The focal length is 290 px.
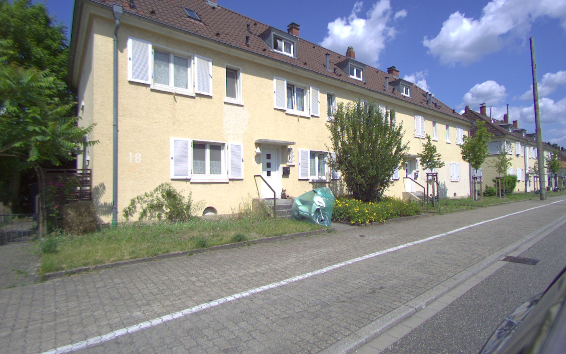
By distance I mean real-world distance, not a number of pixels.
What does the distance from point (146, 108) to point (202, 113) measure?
73.4 inches

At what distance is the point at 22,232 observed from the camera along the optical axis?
29.8ft

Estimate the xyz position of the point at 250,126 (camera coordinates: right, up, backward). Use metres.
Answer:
(-1.15, 1.81, -11.66)

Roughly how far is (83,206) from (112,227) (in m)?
0.92

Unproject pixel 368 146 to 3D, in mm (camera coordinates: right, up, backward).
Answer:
(3453, 1015, -11329)

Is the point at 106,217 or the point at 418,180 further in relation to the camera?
the point at 418,180

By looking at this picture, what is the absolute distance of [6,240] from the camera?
761cm

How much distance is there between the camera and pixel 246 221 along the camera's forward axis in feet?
29.7

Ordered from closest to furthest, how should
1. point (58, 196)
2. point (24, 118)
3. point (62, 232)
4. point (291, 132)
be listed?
point (24, 118) → point (62, 232) → point (58, 196) → point (291, 132)

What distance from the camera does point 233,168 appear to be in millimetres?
11063

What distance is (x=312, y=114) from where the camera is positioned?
45.2 feet

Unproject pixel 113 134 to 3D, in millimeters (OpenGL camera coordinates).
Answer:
(-4880, 1101, -8641)

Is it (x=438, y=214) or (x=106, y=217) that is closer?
(x=106, y=217)

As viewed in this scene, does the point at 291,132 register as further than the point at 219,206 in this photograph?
Yes

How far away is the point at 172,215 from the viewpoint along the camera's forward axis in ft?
31.6

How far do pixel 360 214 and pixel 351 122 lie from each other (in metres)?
4.07

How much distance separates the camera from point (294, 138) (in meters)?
13.0

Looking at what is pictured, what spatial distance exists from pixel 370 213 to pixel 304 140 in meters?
4.90

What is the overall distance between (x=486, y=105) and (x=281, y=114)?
36.9 meters

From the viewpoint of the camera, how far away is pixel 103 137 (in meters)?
8.57

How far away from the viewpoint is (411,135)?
1918 cm

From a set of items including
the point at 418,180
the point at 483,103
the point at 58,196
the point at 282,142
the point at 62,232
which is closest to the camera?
the point at 62,232

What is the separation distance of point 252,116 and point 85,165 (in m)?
6.00
